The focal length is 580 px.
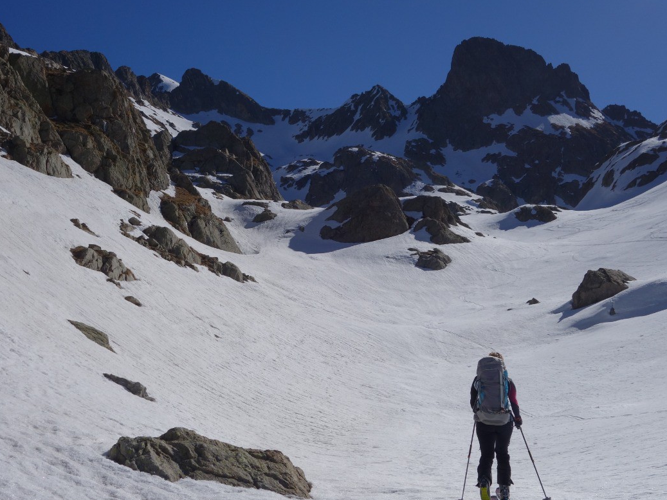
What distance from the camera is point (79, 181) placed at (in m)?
42.5

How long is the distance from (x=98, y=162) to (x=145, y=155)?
1669 cm

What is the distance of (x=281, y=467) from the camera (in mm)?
10817

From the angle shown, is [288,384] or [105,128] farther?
[105,128]

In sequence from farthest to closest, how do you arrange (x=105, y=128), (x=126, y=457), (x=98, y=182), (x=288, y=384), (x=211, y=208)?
(x=211, y=208) > (x=105, y=128) > (x=98, y=182) > (x=288, y=384) > (x=126, y=457)

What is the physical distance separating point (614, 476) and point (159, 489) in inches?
323

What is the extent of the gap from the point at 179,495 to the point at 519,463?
8.51 meters

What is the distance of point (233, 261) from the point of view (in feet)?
162

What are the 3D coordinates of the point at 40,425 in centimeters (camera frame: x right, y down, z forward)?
(-537, 321, 1042)

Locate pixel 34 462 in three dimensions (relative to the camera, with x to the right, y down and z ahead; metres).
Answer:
(-4.82, 3.43, 9.15)

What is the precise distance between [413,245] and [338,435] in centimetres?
5342

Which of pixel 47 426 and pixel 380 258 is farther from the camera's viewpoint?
pixel 380 258

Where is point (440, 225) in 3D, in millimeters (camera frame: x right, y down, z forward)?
(13758, -3144, 74954)

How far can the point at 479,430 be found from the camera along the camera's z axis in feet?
31.0

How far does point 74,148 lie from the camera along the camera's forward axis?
165 ft

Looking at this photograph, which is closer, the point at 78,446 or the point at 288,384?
the point at 78,446

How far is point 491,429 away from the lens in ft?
30.6

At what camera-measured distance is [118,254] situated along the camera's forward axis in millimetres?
29795

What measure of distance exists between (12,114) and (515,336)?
142 feet

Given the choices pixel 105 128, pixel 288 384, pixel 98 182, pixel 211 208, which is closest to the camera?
pixel 288 384

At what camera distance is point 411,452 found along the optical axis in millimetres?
16194

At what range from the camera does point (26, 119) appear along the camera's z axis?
161ft

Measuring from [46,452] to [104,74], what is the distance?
63225 mm
